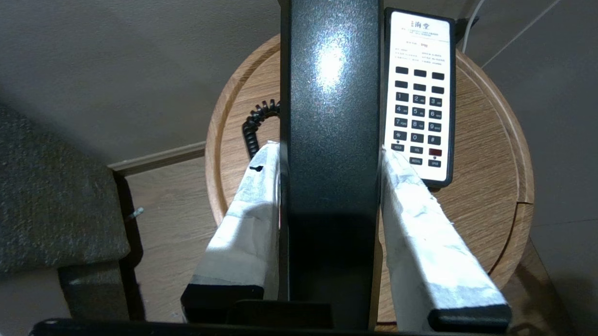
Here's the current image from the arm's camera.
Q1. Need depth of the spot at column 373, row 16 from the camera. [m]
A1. 0.090

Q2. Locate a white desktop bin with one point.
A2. White desktop bin not visible

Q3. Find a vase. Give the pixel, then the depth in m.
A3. Not in the image

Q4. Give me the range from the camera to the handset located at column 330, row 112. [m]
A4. 0.089

